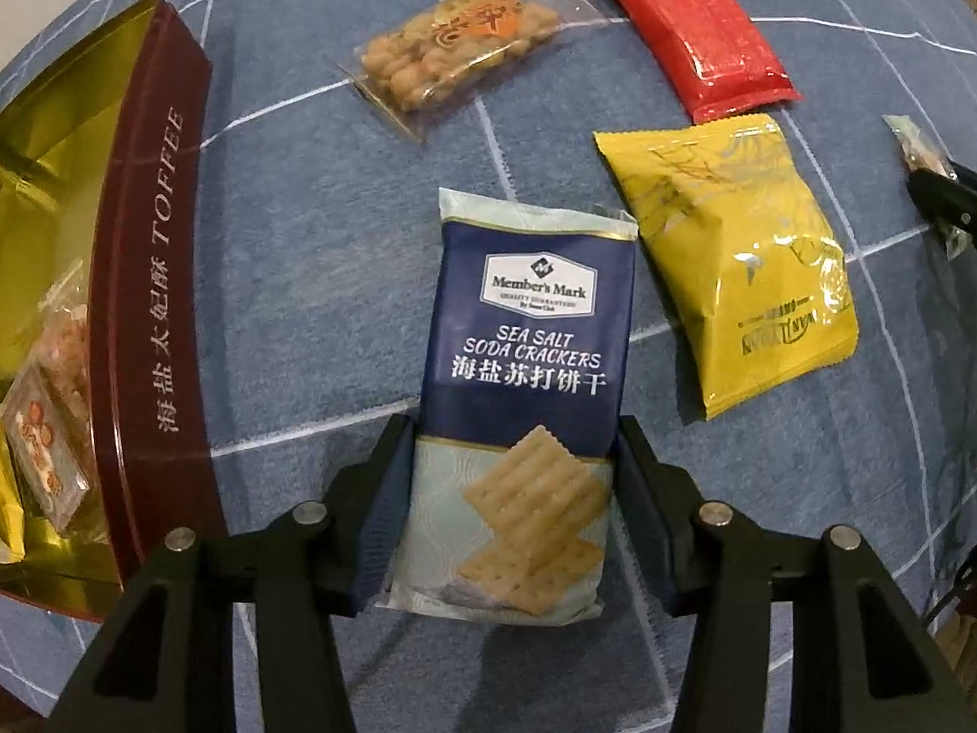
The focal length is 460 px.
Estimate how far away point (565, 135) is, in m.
0.149
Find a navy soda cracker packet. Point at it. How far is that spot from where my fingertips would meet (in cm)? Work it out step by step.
Where the fingertips would meet: pixel (510, 420), depth ~ 13.1 cm
Navy soda cracker packet: pixel (505, 532), depth ~ 9.9 cm
Forward = object depth - fingertip depth = 9.9 - 13.1 = -3.2 cm
Right of the fingertips ~ -0.1 cm
Down from the fingertips ~ 2.0 cm
Total distance = sqrt(forward**2 + right**2 + down**2) = sqrt((-3.2)**2 + (-0.1)**2 + 2.0**2) = 3.8 cm
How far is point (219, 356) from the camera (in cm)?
12.8
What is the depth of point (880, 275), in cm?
13.7
